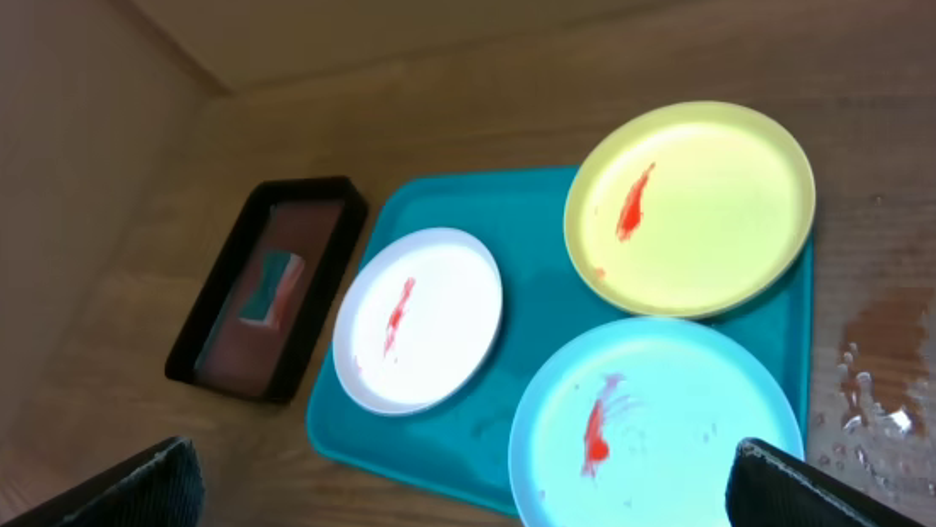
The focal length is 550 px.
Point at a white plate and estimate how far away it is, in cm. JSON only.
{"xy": [420, 311], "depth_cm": 53.8}
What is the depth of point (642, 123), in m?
0.477
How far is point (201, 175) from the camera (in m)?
0.914
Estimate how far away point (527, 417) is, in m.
0.415
